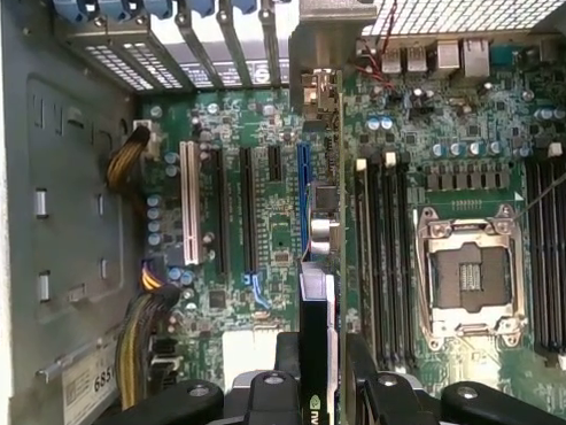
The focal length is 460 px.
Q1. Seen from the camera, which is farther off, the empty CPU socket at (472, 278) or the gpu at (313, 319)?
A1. The empty CPU socket, I'd say.

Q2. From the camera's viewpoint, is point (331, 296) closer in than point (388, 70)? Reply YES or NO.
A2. YES

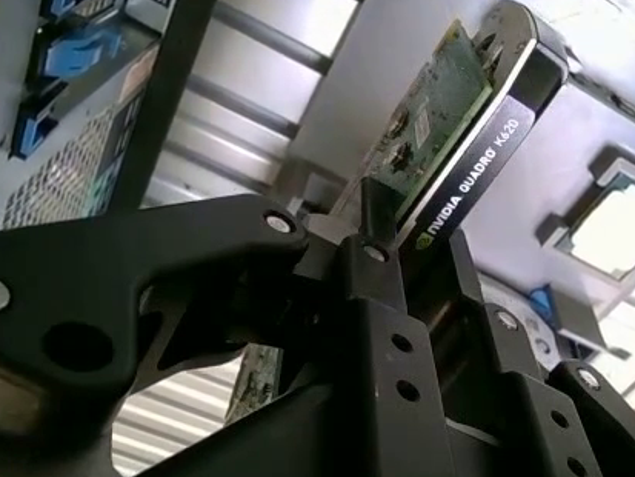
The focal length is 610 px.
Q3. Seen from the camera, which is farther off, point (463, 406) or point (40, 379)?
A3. Point (463, 406), I'd say.

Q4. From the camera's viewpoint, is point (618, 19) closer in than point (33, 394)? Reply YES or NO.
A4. NO

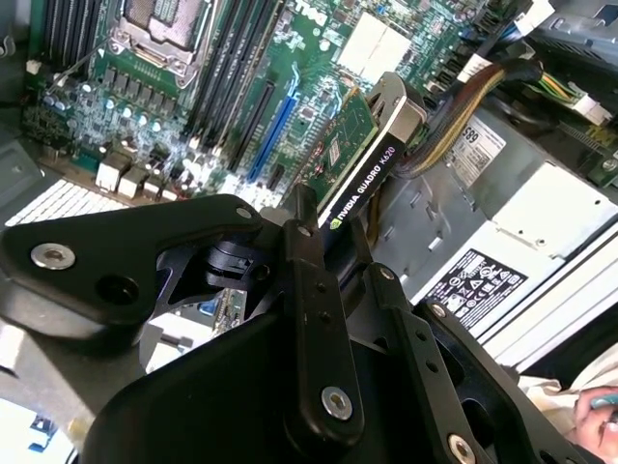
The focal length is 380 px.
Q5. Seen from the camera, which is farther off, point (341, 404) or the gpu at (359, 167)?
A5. The gpu at (359, 167), I'd say.

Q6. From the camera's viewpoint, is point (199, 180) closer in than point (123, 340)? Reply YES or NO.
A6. NO

